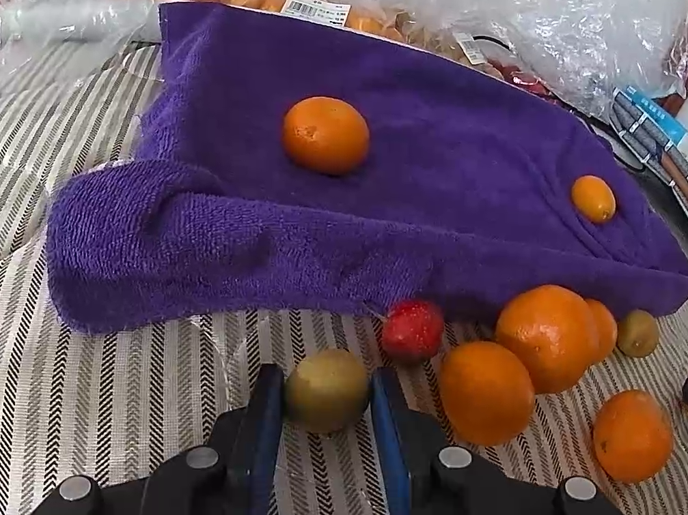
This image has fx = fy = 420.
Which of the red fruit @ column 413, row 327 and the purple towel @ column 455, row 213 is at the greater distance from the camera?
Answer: the purple towel
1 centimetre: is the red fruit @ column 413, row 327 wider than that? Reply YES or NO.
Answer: YES
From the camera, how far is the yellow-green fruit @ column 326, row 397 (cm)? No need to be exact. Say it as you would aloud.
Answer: eleven centimetres
